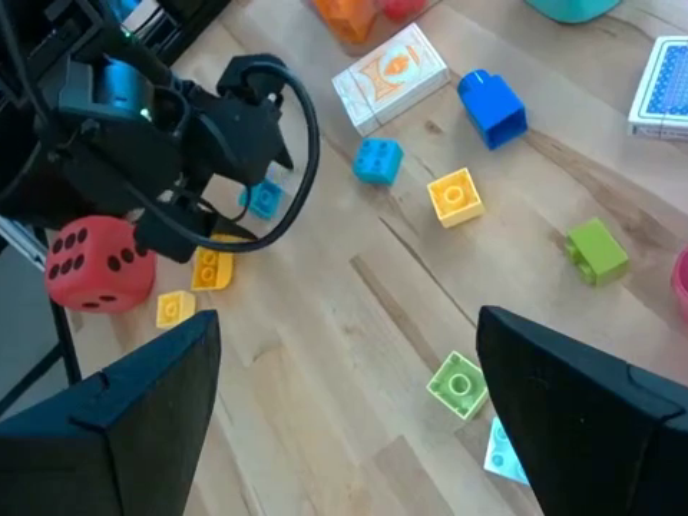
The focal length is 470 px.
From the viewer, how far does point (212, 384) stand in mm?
96

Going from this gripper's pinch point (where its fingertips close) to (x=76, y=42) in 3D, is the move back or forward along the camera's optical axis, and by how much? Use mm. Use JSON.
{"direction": "forward", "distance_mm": 137}

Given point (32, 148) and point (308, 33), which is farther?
point (32, 148)

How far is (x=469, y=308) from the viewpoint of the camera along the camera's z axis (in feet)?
1.123

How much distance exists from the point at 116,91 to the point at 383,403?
271mm

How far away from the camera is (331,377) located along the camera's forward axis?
37.2cm

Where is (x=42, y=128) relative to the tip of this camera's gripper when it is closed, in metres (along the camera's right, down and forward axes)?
(-0.157, -0.084, 0.116)

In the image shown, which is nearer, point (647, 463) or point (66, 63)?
point (647, 463)

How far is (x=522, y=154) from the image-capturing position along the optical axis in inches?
14.20

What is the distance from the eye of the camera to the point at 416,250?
374 mm

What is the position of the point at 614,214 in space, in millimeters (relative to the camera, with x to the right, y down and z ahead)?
(179, -29, 320)

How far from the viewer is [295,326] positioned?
1.316ft

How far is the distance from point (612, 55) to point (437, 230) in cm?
18.0

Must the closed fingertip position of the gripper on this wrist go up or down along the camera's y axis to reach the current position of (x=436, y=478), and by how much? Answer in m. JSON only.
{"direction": "down", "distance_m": 0.130}

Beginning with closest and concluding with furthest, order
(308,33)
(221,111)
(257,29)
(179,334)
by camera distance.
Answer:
1. (179,334)
2. (221,111)
3. (308,33)
4. (257,29)

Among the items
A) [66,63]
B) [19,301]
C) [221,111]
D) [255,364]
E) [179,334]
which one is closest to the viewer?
[179,334]

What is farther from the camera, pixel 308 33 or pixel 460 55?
pixel 308 33

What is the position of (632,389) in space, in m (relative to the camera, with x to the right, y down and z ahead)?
(0.041, 0.019, 0.070)

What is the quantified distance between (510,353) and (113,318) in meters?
0.508

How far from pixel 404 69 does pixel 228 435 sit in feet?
1.155

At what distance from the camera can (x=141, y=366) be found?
0.074 m

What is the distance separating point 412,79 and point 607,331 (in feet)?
0.815

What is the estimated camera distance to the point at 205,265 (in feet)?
1.455

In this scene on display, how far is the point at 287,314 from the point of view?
40.8cm

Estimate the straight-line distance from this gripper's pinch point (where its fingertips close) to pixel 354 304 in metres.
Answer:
0.274

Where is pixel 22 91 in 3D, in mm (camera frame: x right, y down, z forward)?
(-190, -99, 261)

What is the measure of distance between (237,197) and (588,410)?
0.442 meters
